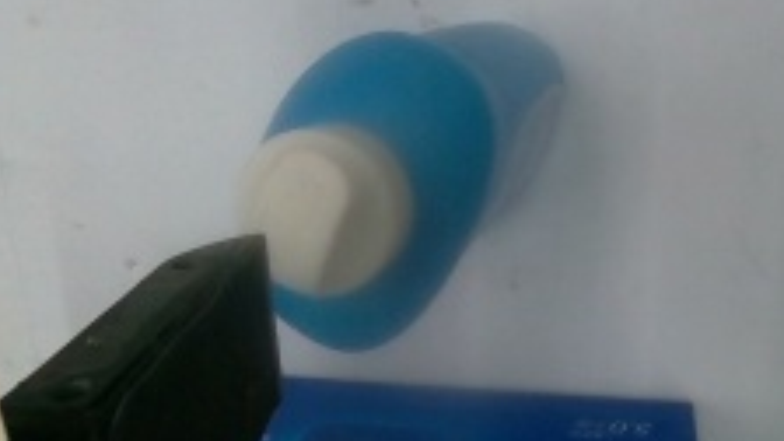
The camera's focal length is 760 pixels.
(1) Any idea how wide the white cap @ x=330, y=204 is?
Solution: about 3.1 cm
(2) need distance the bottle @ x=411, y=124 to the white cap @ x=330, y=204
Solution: about 3.2 cm
